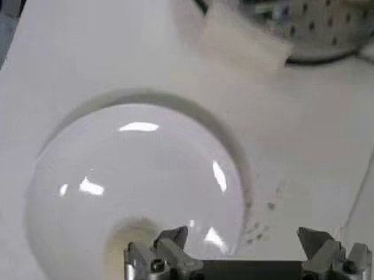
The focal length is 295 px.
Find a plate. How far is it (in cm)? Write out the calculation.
Pixel: (102, 167)
Opposite edges: (32, 251), (225, 148)
Size in pixels = √((225 − 32)² + (251 − 148)²) = 219 px
Physical size ≈ 31.3 cm
Depth = focal length × physical size / size in pixels = 295 × 31.3 / 219 = 42.2 cm
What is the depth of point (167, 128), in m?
0.44
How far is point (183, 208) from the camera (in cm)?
46.1
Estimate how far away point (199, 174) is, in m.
0.46
